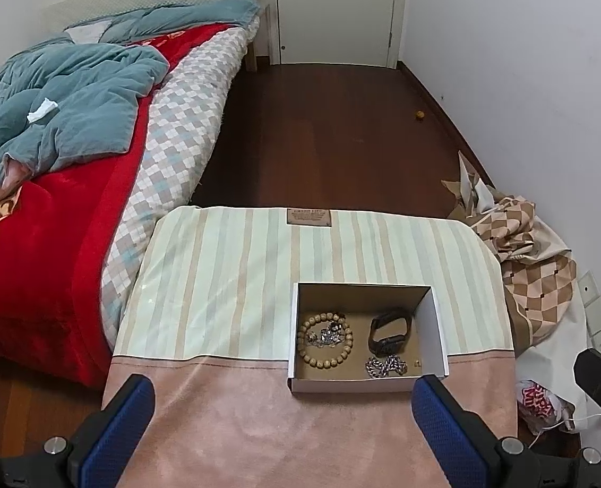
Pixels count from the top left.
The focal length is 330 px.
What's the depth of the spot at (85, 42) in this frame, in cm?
Around 140.8 cm

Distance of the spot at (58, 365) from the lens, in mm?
Around 512 mm

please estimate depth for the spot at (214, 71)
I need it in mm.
Around 986 mm

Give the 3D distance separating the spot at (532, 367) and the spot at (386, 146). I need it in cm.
Around 115.9 cm

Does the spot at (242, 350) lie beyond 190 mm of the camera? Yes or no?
Yes

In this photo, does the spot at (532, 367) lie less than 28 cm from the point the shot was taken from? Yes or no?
No

